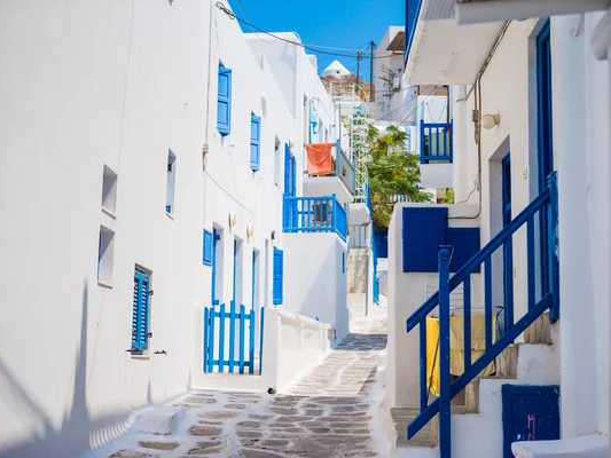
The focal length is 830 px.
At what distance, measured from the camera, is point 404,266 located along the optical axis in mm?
8467

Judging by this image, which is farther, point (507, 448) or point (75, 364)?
point (75, 364)

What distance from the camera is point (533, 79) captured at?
7066 mm

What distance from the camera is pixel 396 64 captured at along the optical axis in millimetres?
52475

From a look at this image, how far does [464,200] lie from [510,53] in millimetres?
2838

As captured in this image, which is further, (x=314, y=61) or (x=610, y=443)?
(x=314, y=61)

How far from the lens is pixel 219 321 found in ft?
39.7

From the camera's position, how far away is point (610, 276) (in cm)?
309

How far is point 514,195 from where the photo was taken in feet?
24.9

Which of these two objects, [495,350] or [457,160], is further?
[457,160]

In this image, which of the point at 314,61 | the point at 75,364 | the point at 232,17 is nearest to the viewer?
the point at 75,364

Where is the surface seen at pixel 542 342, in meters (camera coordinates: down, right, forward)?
(0.79, 1.64, 5.75)

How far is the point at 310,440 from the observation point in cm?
816

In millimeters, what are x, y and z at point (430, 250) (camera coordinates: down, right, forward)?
(215, 1269, 8440)

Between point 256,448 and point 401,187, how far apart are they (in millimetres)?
27454

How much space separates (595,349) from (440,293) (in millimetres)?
1019

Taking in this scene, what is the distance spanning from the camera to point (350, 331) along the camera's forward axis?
24456mm

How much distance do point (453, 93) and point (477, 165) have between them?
10.7ft

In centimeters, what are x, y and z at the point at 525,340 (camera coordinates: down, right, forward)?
(84, 166, 627)

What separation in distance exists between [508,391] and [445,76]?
4902 mm

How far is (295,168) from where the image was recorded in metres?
22.7

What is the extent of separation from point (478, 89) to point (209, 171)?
16.9 ft

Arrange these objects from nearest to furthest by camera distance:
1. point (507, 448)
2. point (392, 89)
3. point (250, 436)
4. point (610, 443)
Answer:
point (610, 443) < point (507, 448) < point (250, 436) < point (392, 89)
